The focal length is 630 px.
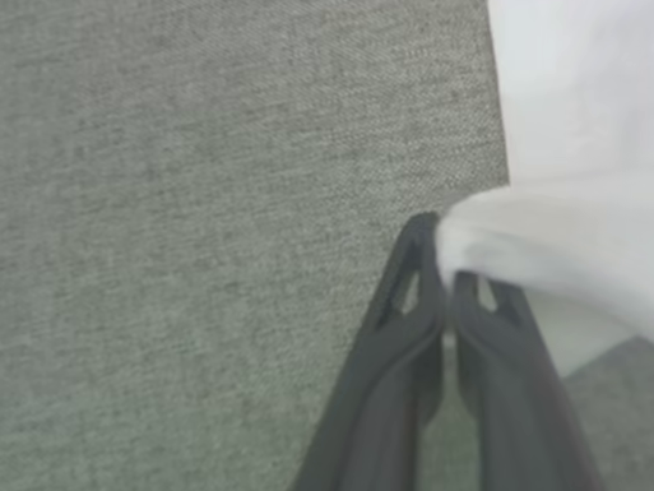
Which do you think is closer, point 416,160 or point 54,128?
point 416,160

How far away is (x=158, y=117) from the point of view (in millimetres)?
147

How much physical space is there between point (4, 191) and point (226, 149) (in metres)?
0.050

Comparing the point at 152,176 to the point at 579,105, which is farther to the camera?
the point at 152,176

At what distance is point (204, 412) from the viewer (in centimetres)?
13.2

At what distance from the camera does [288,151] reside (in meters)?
0.137

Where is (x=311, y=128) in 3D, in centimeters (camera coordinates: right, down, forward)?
(-0.3, -2.5, 13.7)

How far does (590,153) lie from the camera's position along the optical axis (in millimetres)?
117

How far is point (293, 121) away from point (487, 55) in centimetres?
4.4

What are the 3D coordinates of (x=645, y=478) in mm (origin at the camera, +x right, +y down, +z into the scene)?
(58, 44, 109)

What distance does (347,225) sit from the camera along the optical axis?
13.0 centimetres

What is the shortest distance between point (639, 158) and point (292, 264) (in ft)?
0.239

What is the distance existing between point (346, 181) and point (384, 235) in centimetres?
1.4

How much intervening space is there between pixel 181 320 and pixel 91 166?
41 mm

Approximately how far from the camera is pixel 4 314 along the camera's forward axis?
0.147 m

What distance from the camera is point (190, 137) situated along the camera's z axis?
5.67 inches

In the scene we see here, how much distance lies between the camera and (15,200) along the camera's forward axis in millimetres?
152

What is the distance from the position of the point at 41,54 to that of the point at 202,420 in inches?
3.68

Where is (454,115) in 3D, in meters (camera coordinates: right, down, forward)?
(0.026, -0.027, 0.128)

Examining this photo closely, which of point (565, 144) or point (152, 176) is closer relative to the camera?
point (565, 144)

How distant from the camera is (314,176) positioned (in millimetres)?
134
